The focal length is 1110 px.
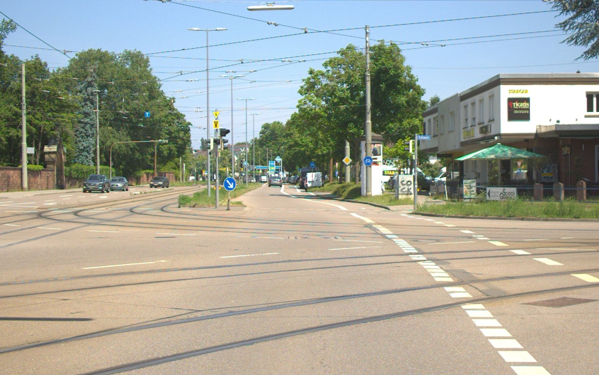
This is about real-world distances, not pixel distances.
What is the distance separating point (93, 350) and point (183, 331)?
132 centimetres

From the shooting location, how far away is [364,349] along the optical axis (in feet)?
32.6

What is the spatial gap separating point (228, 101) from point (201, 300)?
125 ft

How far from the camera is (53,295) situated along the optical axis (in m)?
14.2

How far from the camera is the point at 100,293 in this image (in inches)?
561

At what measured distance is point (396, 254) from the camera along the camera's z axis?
70.3 feet

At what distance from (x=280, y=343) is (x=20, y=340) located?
242 centimetres

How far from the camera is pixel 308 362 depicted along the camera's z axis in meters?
9.21

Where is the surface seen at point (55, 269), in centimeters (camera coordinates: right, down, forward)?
(-396, 132, 1807)

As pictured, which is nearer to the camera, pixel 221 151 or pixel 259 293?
pixel 259 293

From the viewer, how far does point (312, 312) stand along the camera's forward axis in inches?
490

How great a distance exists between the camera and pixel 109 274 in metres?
17.1

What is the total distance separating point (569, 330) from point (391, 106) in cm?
6644

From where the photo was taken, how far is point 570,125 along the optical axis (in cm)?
5767

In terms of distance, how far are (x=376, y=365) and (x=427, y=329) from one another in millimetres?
2042

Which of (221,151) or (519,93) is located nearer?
(221,151)

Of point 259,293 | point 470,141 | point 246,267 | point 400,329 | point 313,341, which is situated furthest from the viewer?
point 470,141

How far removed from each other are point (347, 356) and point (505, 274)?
8094mm

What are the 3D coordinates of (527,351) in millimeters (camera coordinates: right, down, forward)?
(1989, 1421, 9753)

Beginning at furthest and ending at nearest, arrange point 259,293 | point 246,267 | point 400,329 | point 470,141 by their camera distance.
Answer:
point 470,141 → point 246,267 → point 259,293 → point 400,329

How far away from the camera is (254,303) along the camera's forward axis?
13356 millimetres

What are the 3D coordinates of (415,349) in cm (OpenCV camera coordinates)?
(103, 143, 989)
